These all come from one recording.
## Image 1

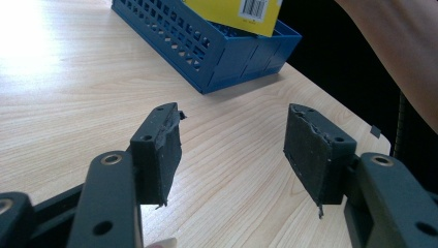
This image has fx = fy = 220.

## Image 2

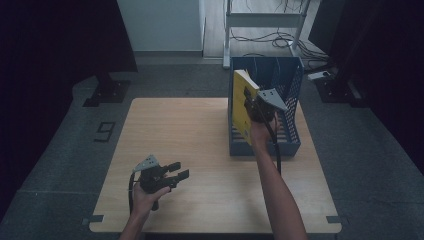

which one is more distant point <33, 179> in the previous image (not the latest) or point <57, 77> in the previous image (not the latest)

Point <57, 77> in the previous image (not the latest).

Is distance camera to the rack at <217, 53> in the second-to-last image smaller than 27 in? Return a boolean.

True

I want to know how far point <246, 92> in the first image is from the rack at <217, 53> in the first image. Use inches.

Around 4.4 in.

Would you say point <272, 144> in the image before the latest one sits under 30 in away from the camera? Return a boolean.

True

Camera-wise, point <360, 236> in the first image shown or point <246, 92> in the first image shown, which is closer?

Point <360, 236> in the first image shown.

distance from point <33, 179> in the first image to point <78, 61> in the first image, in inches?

Around 6.4 in.

